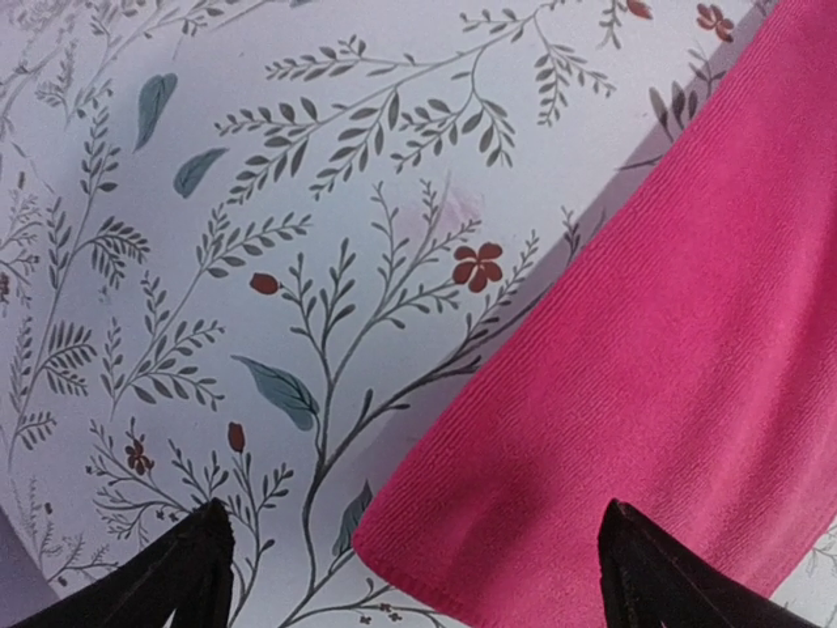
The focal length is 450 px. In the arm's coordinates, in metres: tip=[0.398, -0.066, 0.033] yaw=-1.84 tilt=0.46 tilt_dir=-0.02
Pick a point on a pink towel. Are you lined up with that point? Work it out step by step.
Pink towel: pixel (667, 385)
Spot straight below the gripper: (420, 515)
Offset right in the picture ≈ 0.066 m
Offset up in the picture ≈ 0.031 m
Picture right, in the arm's axes = (cos(yaw), sin(yaw)) = (cos(-1.84), sin(-1.84)) = (-0.266, -0.964)
Picture up, in the arm's axes = (-sin(yaw), cos(yaw)) = (0.964, -0.266)
Move = offset right * picture right + offset up * picture up = 0.066 * (-0.266, -0.964) + 0.031 * (0.964, -0.266) = (0.012, -0.072) m
Target = tip + move = (0.398, -0.066) + (0.012, -0.072) = (0.410, -0.138) m
Length of the move = sqrt(0.012^2 + (-0.072)^2) = 0.073 m
Lined up (within 0.02 m)? 0.073 >= 0.02, so no
